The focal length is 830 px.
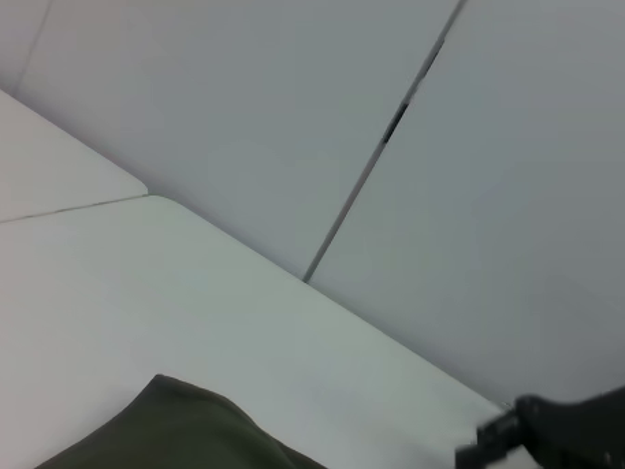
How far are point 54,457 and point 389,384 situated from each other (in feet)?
1.20

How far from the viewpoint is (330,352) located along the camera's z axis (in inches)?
27.87

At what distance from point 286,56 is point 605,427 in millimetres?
463

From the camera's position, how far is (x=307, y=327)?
2.400 ft

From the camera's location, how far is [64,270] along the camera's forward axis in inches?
23.60

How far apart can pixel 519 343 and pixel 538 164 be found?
0.17m

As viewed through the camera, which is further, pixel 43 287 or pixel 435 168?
pixel 435 168

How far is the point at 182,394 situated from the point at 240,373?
133mm

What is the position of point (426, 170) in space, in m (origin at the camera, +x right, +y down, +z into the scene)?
(0.106, -0.060, 0.788)

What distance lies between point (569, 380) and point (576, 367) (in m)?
0.01

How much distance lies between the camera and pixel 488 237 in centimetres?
78.2

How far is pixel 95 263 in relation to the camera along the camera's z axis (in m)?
0.64

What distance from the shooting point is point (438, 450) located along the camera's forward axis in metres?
0.64

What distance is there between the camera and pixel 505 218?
77.5 centimetres

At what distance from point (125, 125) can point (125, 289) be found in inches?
11.71

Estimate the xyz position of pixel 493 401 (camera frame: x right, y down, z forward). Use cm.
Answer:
(17.3, 16.0, 80.4)

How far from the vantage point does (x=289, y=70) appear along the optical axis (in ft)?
2.65

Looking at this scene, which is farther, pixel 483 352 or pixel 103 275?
pixel 483 352

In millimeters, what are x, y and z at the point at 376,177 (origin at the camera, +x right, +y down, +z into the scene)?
(62, -55, 802)

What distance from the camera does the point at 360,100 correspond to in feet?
2.60

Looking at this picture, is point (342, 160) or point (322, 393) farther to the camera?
point (342, 160)
